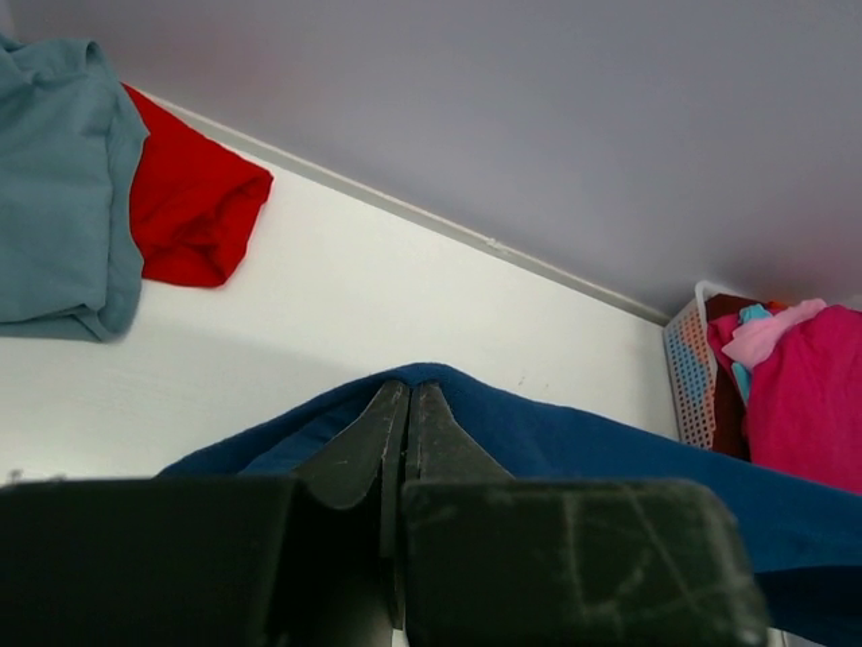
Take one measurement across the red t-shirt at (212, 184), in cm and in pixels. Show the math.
Actual size ≈ 15.0 cm
Edges: (131, 188), (272, 182)
Apparent size = √((272 - 131)² + (188 - 182)²) = 141 px
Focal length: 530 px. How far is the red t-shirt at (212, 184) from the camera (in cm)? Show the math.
Depth = focal length × actual size / apparent size = 530 × 15.0 / 141 = 56.4 cm
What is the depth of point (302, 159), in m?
0.681
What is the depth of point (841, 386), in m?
0.678
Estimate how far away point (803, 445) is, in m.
0.640
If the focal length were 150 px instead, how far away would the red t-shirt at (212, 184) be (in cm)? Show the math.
Depth = focal length × actual size / apparent size = 150 × 15.0 / 141 = 16.0 cm
